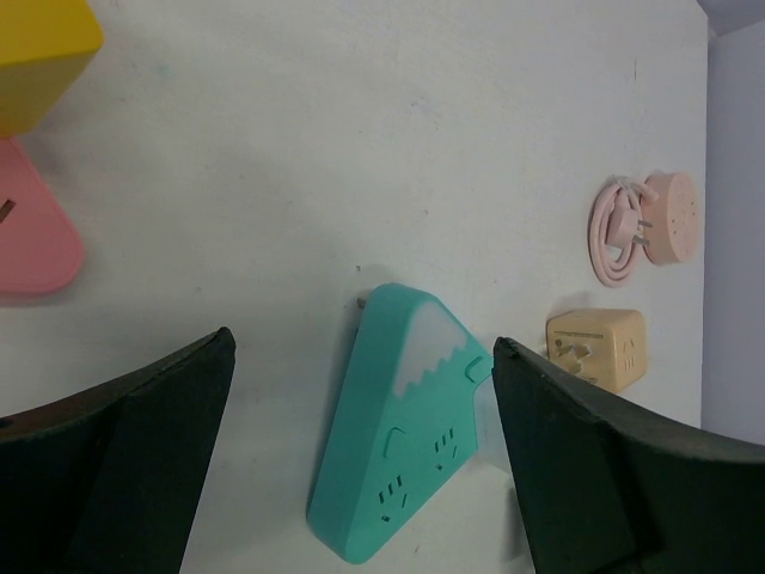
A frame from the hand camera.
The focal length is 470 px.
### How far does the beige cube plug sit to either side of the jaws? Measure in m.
right by 0.168

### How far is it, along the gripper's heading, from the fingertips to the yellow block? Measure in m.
0.020

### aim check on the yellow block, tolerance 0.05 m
no

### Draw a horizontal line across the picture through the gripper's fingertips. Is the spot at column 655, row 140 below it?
no

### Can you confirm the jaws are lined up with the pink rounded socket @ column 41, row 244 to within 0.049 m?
no

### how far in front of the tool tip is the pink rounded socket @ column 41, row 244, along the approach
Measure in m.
0.018

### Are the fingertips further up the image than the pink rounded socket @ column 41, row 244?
no

